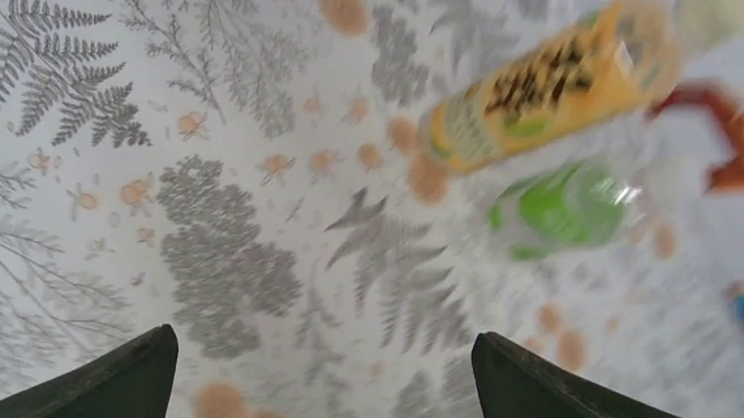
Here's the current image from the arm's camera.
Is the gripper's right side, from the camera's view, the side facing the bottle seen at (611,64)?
yes

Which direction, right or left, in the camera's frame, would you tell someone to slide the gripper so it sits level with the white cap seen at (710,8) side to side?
right

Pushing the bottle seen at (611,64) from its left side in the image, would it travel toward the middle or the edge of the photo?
the edge

